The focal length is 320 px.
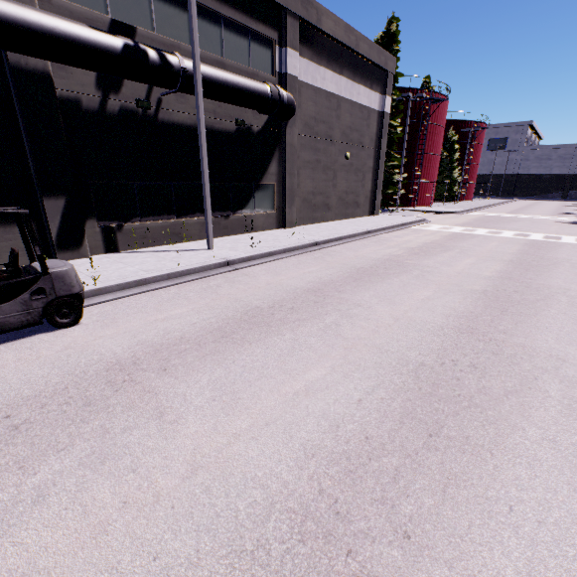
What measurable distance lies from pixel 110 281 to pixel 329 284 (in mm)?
5772

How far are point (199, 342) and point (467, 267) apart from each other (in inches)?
381

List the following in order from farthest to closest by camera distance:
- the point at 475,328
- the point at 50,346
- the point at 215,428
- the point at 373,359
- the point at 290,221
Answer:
the point at 290,221, the point at 475,328, the point at 50,346, the point at 373,359, the point at 215,428

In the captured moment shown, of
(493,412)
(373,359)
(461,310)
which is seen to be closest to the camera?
(493,412)

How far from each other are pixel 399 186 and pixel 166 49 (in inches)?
982

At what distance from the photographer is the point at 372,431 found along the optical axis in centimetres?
363

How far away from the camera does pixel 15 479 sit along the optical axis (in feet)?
9.86

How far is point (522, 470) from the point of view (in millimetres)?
3127

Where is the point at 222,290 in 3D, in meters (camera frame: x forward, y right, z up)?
(8.48, -1.74, -0.07)

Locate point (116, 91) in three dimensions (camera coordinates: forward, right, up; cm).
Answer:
(1073, -564, 643)

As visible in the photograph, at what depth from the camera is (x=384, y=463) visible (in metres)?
3.20

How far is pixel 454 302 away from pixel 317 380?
4.94 m

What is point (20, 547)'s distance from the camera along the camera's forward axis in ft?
7.96

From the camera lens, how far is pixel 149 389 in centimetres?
435

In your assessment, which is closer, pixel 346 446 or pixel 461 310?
pixel 346 446

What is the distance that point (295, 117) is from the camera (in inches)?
666

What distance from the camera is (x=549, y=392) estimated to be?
4.34 metres

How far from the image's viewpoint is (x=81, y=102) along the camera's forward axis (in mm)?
10079

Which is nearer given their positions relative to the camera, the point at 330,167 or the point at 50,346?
the point at 50,346

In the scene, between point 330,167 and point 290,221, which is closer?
point 290,221

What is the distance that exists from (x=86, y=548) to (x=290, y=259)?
33.5ft

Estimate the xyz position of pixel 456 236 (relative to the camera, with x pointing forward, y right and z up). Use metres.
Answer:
(17.73, 9.35, 2.84)

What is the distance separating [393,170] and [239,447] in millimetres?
33874
